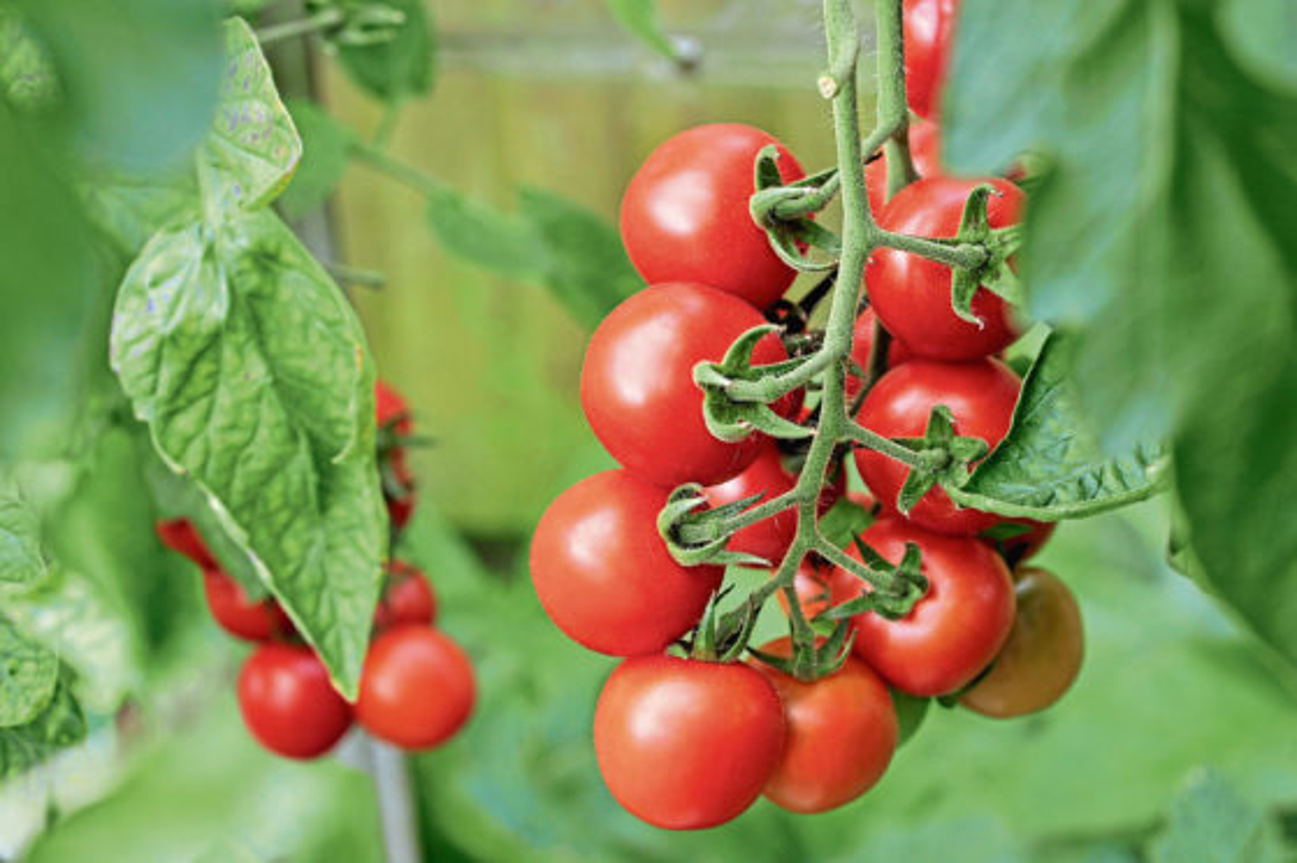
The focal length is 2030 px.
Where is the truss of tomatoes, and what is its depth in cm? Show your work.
Position in the image: (664, 446)
Endpoints: (776, 801), (908, 8)
Span in pixels = sqrt((908 - 776)^2 + (801 - 8)^2) = 804 px
Physical span ≈ 14.1 cm
Distance = focal length * physical span / span in pixels = 2030 * 14.1 / 804 = 35.6 cm
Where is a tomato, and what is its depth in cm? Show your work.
Position in the image: (664, 383)
Endpoints: (657, 483), (678, 284)
Span in pixels = sqrt((678 - 657)^2 + (483 - 284)^2) = 200 px
Physical span ≈ 3.4 cm
Distance = focal length * physical span / span in pixels = 2030 * 3.4 / 200 = 34.5 cm
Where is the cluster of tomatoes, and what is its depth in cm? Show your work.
Position in the image: (395, 657)
Endpoints: (353, 722), (377, 388)
Span in pixels = sqrt((377 - 353)^2 + (722 - 388)^2) = 335 px
Physical span ≈ 8.4 cm
Distance = focal length * physical span / span in pixels = 2030 * 8.4 / 335 = 50.9 cm
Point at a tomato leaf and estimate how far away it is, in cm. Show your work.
Position in the image: (265, 411)
Endpoints: (186, 226), (353, 694)
Span in pixels = sqrt((353 - 186)^2 + (694 - 226)^2) = 497 px
Physical span ≈ 9.3 cm
Distance = focal length * physical span / span in pixels = 2030 * 9.3 / 497 = 38.0 cm
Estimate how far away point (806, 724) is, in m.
0.364
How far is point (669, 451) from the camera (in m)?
0.342
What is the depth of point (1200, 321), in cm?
25.3
